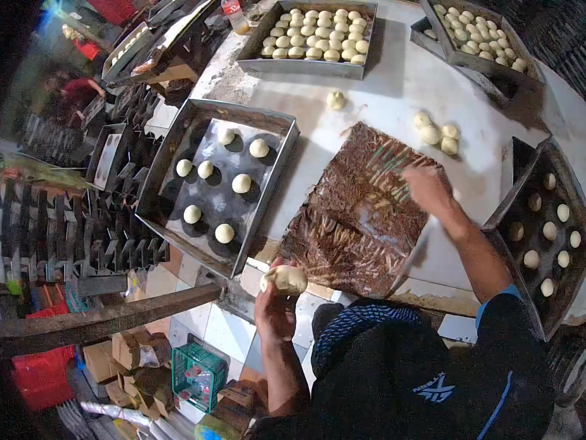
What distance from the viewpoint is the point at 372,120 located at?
0.526m

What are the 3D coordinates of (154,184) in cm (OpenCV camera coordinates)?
(-44.4, -11.0, 61.1)

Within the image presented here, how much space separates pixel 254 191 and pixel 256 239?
0.395 feet

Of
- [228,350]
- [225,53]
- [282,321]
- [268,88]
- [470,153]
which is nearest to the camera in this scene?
[282,321]

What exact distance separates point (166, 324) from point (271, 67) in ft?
7.069

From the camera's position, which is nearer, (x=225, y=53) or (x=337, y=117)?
(x=337, y=117)

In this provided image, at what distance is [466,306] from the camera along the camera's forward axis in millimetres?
426

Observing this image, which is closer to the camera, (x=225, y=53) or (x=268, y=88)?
(x=268, y=88)

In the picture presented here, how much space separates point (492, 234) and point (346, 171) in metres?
0.360

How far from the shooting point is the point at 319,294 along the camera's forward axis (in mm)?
1495

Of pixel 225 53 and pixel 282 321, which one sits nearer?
pixel 282 321

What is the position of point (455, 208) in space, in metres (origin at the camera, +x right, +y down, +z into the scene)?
(0.303, -0.020, 0.342)

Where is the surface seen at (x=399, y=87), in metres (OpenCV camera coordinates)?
(0.306, -0.396, 0.529)

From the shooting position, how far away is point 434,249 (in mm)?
464

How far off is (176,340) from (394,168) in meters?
2.199

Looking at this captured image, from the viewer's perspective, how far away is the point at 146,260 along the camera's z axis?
1507 millimetres

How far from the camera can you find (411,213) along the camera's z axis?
46.7 cm

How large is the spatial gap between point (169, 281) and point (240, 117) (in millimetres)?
1670

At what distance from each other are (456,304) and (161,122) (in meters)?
2.862

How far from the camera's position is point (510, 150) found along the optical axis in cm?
37.1

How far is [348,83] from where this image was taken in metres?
0.547

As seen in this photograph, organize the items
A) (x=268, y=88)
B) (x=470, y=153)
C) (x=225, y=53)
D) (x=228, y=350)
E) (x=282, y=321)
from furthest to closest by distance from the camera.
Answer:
(x=228, y=350), (x=225, y=53), (x=268, y=88), (x=470, y=153), (x=282, y=321)

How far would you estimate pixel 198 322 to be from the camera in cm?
162.0
